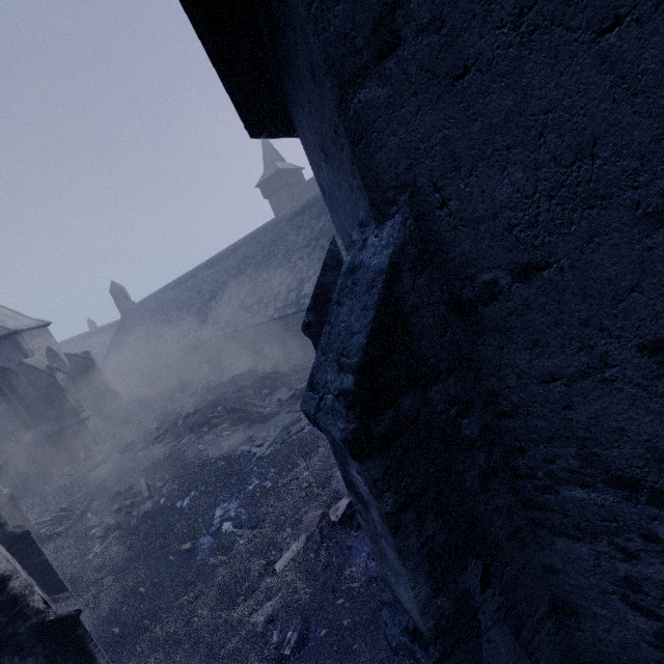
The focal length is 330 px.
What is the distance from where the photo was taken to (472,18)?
1.57 metres

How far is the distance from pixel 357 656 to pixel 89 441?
60.9ft

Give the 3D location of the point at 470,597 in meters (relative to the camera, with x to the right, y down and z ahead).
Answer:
(0.98, 1.87, 2.35)

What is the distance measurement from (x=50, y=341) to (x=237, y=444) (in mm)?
14652

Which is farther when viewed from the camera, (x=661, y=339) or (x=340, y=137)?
(x=340, y=137)

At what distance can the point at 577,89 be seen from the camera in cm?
147

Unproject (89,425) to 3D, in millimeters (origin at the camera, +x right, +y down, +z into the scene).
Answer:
(-12599, 4883, 17266)

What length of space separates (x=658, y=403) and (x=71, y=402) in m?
21.6

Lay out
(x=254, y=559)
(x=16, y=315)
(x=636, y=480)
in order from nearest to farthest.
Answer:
(x=636, y=480) < (x=254, y=559) < (x=16, y=315)

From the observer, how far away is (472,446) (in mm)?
2303

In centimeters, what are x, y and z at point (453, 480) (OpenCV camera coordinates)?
(81, 99, 222)

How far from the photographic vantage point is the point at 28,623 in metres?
3.75

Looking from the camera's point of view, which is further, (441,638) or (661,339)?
(441,638)

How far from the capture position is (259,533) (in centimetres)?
700

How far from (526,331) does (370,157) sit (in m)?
1.44

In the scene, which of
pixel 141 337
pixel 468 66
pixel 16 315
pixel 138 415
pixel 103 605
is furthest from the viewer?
pixel 141 337

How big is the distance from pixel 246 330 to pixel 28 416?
1183 centimetres

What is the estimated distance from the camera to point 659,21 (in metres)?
1.28

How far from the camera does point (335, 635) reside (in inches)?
178

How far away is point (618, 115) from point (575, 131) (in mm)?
153

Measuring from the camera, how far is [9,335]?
1634 cm

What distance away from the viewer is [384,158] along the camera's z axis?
2.05m

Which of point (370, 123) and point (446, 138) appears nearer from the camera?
point (446, 138)
